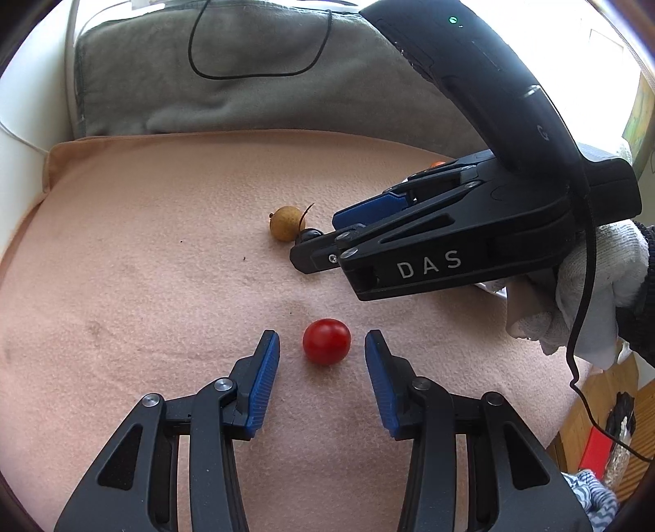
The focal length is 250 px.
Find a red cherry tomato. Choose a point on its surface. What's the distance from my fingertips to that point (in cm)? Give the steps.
Where the fingertips would meet: pixel (322, 336), depth ≈ 13.1 cm
Red cherry tomato: pixel (326, 339), depth ≈ 12.2 cm
Forward = object depth - fingertip depth = 12.2 - 13.1 = -0.9 cm
Right of the fingertips ≈ 0.2 cm
Down from the fingertips ≈ -0.1 cm
Total distance = √(forward² + right² + down²) = √((-0.9)² + 0.2² + (-0.1)²) = 0.9 cm
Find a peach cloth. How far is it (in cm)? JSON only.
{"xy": [148, 274], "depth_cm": 14.0}
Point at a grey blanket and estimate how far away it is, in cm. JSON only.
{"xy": [360, 96], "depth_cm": 26.7}
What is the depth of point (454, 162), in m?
0.128
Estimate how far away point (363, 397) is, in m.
0.123
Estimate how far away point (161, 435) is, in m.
0.052
